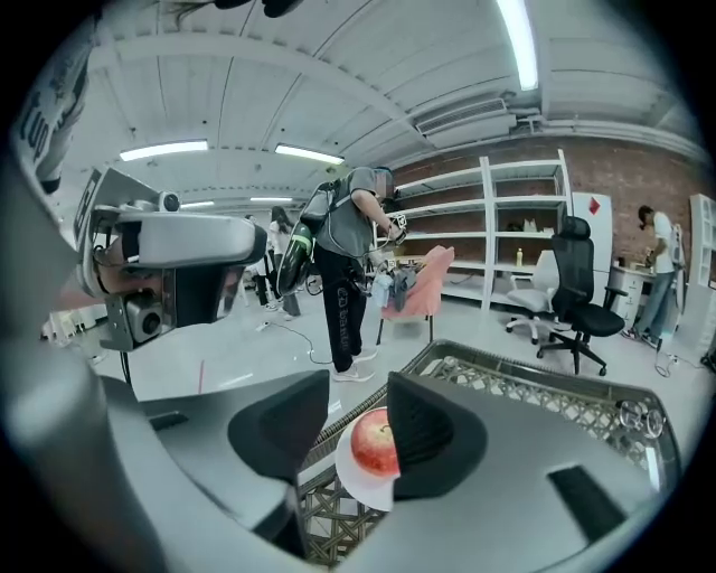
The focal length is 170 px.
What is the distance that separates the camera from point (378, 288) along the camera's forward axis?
4.203ft

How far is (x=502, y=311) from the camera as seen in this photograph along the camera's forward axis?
1737 mm

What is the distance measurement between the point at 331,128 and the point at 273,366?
10.350 ft

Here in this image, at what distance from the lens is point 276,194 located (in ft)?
13.038

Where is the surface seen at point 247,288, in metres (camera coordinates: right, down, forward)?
(-3.008, 0.112, 4.031)

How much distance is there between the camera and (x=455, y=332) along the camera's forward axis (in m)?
1.501

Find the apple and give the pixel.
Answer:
(375, 442)

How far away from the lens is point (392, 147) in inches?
102.27

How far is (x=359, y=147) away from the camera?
2.592 meters

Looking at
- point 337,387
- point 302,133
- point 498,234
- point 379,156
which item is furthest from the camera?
point 379,156

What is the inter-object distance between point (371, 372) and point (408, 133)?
3334 mm

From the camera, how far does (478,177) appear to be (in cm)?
178.3

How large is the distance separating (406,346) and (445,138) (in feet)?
9.449

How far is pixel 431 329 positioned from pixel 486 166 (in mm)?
2021

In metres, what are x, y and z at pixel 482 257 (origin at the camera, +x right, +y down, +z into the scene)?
(1.868, -0.397, 2.219)

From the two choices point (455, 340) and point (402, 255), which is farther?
point (402, 255)

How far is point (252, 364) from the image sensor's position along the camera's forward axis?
1.242 meters

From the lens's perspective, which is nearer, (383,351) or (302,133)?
(383,351)

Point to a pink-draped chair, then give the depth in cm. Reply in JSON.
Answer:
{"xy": [420, 285], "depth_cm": 123.1}
